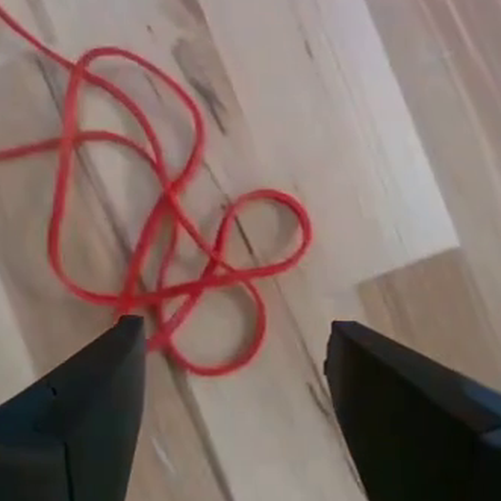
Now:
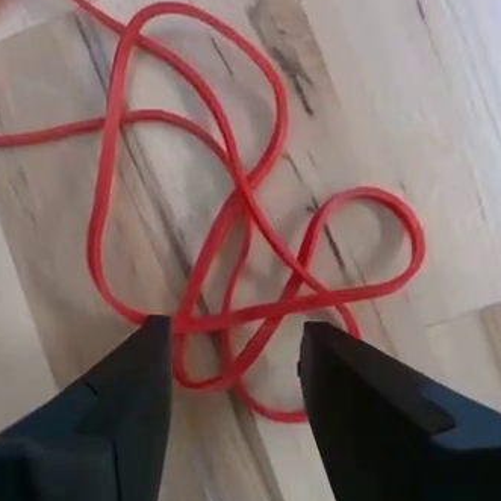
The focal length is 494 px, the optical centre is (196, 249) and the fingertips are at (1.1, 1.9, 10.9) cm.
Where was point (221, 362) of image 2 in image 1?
[155, 329]
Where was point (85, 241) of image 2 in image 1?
[46, 238]
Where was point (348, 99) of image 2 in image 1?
[253, 121]
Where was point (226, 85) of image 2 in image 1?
[155, 110]
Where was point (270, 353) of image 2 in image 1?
[193, 320]
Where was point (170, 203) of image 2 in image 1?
[114, 205]
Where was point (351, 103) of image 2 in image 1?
[255, 124]
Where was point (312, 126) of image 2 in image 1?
[225, 141]
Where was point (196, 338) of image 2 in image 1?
[136, 311]
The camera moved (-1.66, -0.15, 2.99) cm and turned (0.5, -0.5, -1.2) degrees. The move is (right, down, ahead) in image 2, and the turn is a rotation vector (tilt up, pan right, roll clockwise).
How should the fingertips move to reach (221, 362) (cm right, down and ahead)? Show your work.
Same point in image 1: (155, 329)
Lens distortion: small
Without the rotation = (155, 329) rotated by (-0.5, 0.5, 1.2) degrees = (158, 333)
Disparity in x = 158 - 221 = -63 px
Pixels from centre = 158 - 196 = -38 px
Depth = (focal length * move right - pixels from centre * move ahead) / disparity = (494 * (-1.66) - (-38) * 2.99) / (-63) = (-820.04 - (-113.62)) / (-63) = -706.42 / (-63) = 11.2 cm
Right of the camera = (x - centre x) * depth / focal length = (221 - 196) * 11.2 / 494 = 0.6 cm
Down from the camera = (y - centre y) * depth / focal length = (362 - 249) * 11.2 / 494 = 2.6 cm
Offset = (right, down, depth) - fingertips = (0.6, 2.6, 11.2) - (1.1, 1.9, 10.9) = (-0.5, 0.7, 0.3) cm
If I closed now, would that point be between the fingertips? yes
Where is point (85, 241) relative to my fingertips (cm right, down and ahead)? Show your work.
Same point in image 1: (46, 238)
Lens distortion: small
Without the rotation = (46, 238) rotated by (-0.5, 0.5, 1.2) degrees = (51, 239)
Disparity in x = 51 - 85 = -34 px
Pixels from centre = 51 - 196 = -145 px
Depth = (focal length * move right - pixels from centre * move ahead) / disparity = (494 * (-1.66) - (-145) * 2.99) / (-34) = (-820.04 - (-433.55)) / (-34) = -386.49 / (-34) = 11.4 cm
Right of the camera = (x - centre x) * depth / focal length = (85 - 196) * 11.4 / 494 = -2.6 cm
Down from the camera = (y - centre y) * depth / focal length = (241 - 249) * 11.4 / 494 = -0.2 cm
Offset = (right, down, depth) - fingertips = (-2.6, -0.2, 11.4) - (1.1, 1.9, 10.9) = (-3.7, -2.1, 0.5) cm
If I closed now, would that point be between the fingertips? maybe
